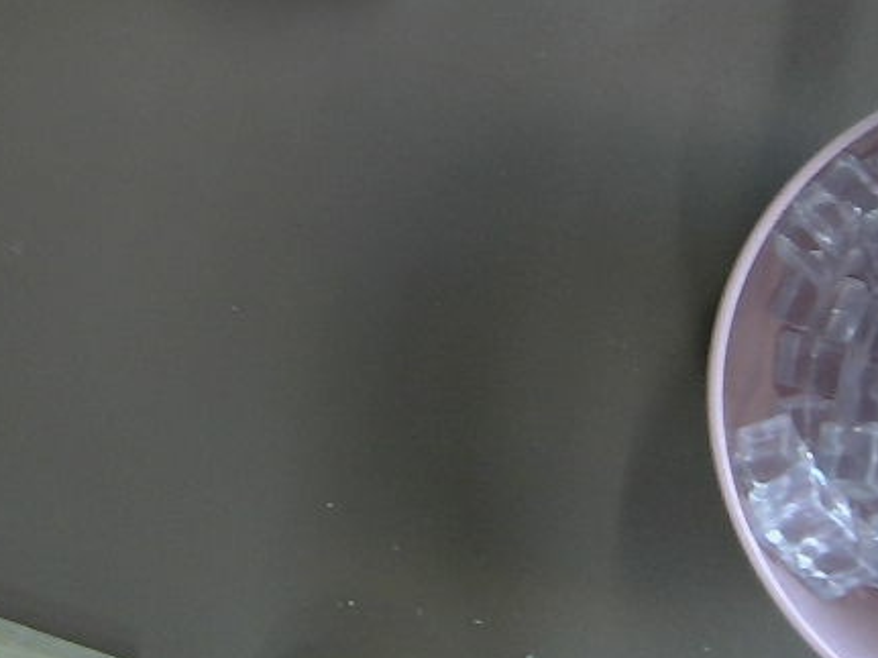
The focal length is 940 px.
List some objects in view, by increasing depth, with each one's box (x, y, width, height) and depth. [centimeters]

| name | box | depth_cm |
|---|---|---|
| clear ice cube | [748, 460, 120, 139] | 29.7 |
| clear ice cube | [780, 183, 82, 72] | 30.9 |
| clear ice cube | [731, 414, 80, 73] | 31.2 |
| clear ice cube | [821, 275, 51, 69] | 32.6 |
| clear ice cube | [770, 232, 65, 96] | 33.4 |
| clear ice cube | [774, 328, 78, 69] | 33.8 |

